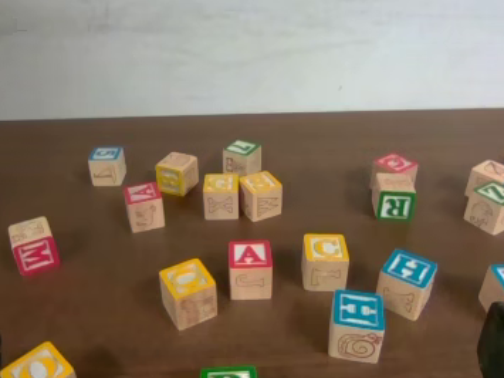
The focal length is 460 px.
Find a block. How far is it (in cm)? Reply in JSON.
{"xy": [250, 266], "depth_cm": 31.8}
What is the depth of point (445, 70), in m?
0.592
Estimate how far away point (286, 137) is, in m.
0.562
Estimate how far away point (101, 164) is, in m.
0.464
